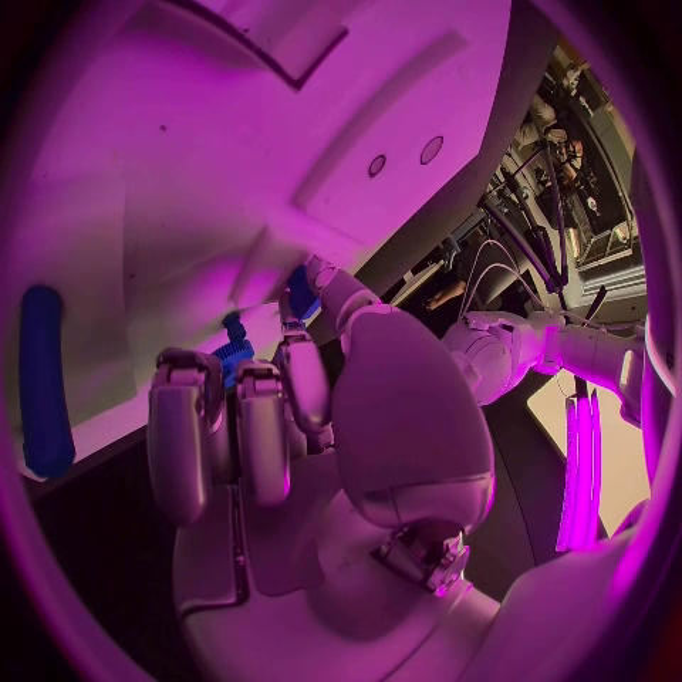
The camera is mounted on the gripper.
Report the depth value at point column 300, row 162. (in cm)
approximately 7.0 cm

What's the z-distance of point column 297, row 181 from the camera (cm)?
approximately 7.8 cm

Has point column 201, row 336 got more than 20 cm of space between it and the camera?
no

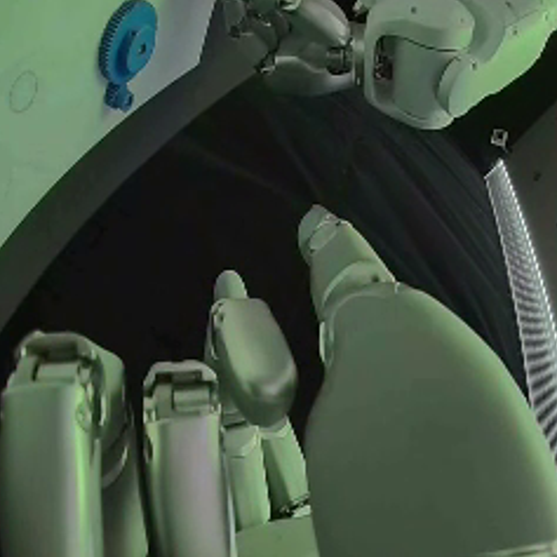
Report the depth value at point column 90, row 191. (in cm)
approximately 33.4 cm

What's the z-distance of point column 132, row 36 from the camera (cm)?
approximately 22.2 cm

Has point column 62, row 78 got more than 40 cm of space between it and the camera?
no

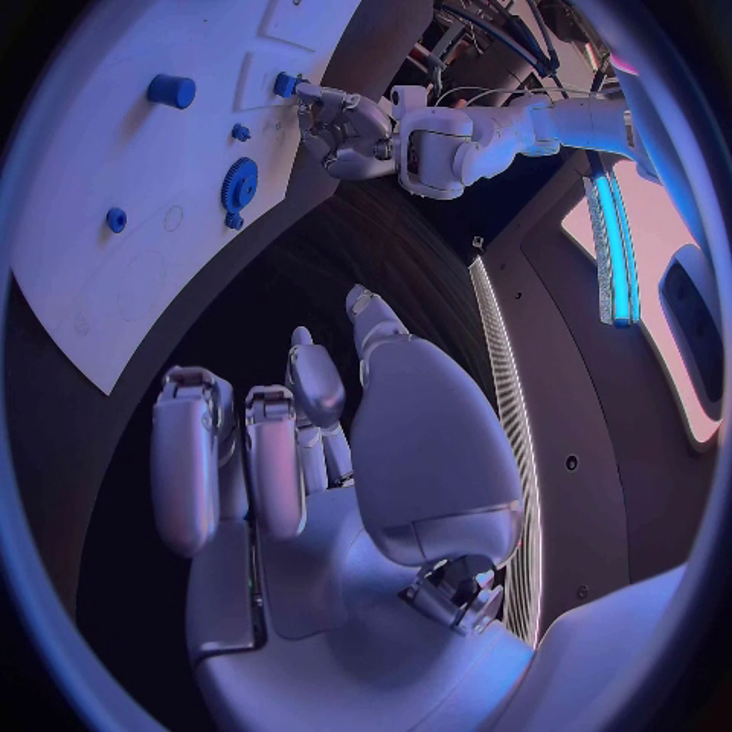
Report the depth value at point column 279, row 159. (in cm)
approximately 25.4 cm

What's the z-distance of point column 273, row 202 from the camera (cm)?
approximately 32.5 cm

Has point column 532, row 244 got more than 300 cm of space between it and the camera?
no

